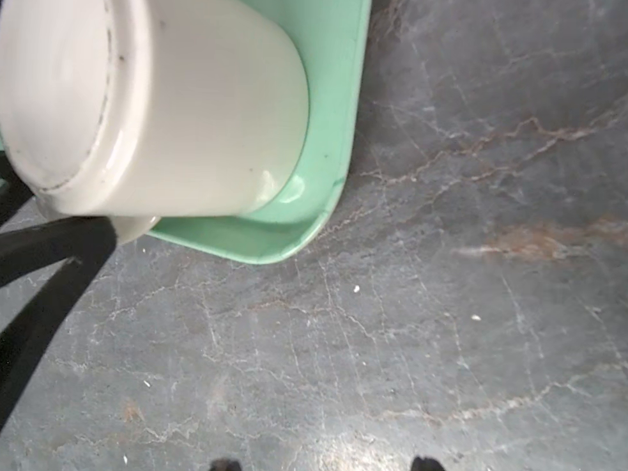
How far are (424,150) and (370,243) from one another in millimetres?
38

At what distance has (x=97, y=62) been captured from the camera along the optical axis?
11.8cm

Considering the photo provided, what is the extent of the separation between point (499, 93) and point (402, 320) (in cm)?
8.1

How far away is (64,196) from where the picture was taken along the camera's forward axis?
134 millimetres

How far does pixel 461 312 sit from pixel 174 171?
106mm

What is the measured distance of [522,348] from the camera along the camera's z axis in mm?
138

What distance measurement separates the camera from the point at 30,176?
0.14 metres

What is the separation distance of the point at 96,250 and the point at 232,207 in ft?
0.17

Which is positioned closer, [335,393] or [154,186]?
[154,186]

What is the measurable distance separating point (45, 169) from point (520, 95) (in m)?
0.15

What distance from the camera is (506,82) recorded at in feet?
0.45

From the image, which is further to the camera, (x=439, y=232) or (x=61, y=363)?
(x=61, y=363)

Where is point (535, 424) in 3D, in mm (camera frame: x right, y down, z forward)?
(72, 57, 137)

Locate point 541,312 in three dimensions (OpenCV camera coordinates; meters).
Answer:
(0.073, 0.023, 0.135)

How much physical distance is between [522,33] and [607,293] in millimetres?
80

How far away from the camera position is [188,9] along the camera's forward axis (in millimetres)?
130

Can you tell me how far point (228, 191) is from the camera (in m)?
0.16

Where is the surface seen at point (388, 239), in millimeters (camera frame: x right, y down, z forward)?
(29, 1, 163)

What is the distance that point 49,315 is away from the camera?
0.15 metres

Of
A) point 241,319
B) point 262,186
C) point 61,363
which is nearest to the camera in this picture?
point 262,186

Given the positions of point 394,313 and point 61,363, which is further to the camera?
point 61,363

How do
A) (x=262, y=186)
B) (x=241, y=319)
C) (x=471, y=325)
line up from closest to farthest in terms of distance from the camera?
(x=471, y=325), (x=262, y=186), (x=241, y=319)

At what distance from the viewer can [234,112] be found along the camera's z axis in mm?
144
